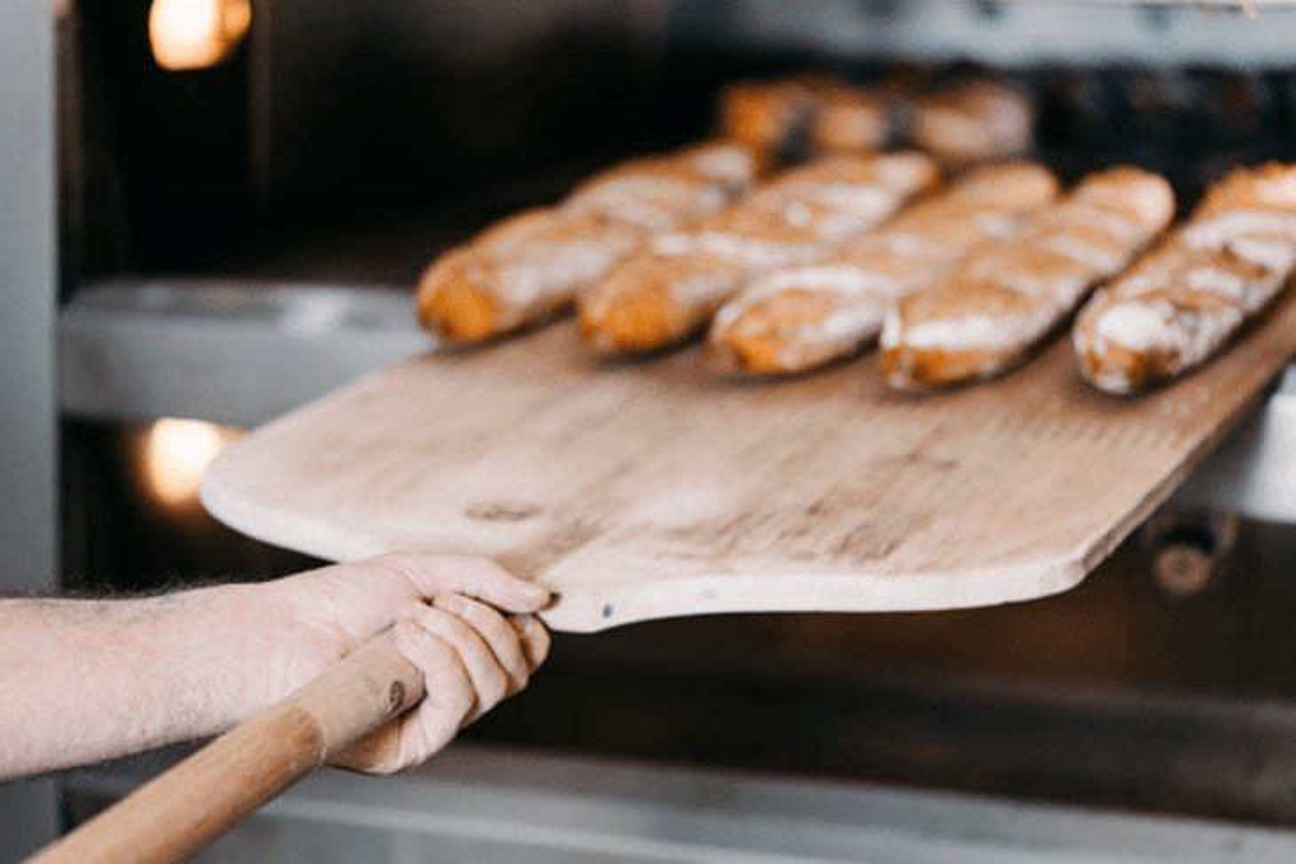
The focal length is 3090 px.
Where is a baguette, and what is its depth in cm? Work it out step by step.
Pixel: (746, 249)
Edges: (583, 334), (924, 157)
Size in pixels = √((924 − 583)² + (334 − 157)²) = 384 px
Real size ≈ 27.0 cm
Depth = focal length × real size / size in pixels = 3090 × 27.0 / 384 = 217.3 cm
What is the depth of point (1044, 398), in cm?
194.6
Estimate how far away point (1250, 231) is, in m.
2.128
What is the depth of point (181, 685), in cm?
166.3
